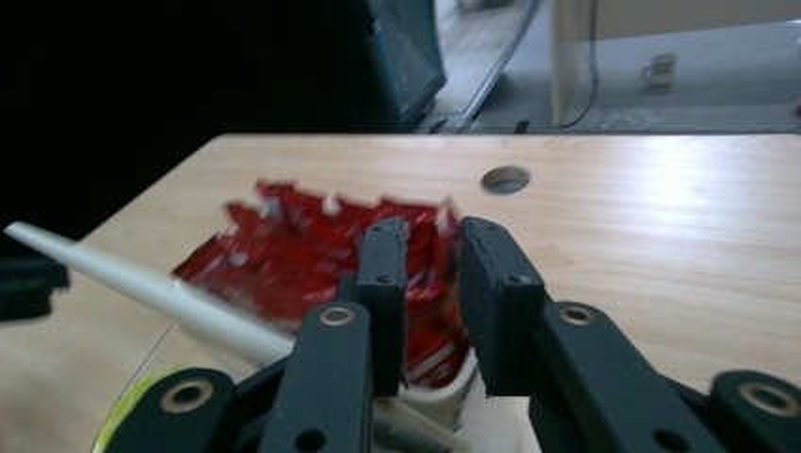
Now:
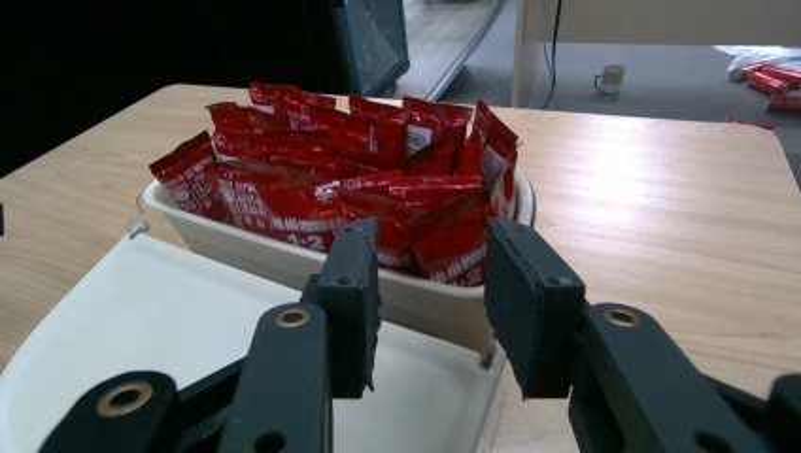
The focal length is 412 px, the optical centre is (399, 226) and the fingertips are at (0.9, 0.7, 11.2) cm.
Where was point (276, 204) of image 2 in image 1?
[272, 306]
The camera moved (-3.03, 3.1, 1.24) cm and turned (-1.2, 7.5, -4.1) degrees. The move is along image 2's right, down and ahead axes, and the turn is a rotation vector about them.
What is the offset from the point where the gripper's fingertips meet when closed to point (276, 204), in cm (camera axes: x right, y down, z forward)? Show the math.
In image 1: (272, 306)
Lens distortion: small
With the camera's turn undone = (272, 306) rotated by (1.2, -7.5, 4.1) degrees = (205, 289)
Shift in y = 289 − 204 = 85 px
Pixels from centre = 289 − 226 = 63 px
Depth = (focal length × move down − pixels from centre × move ahead) ÷ shift = (412 × 3.1 − 63 × 1.24) ÷ 85 = (1277.2 − 78.12) ÷ 85 = 1199.08 ÷ 85 = 14.1 cm
Right of the camera = (x − centre x) × depth ÷ focal length = (276 − 399) × 14.1 ÷ 412 = -4.2 cm
Down from the camera = (y − centre y) × depth ÷ focal length = (204 − 226) × 14.1 ÷ 412 = -0.8 cm
From the fingertips = (right, down, depth) − fingertips = (-4.2, -0.8, 14.1) − (0.9, 0.7, 11.2) = (-5.1, -1.5, 2.9) cm
Would closing now pinch that exact spot? no
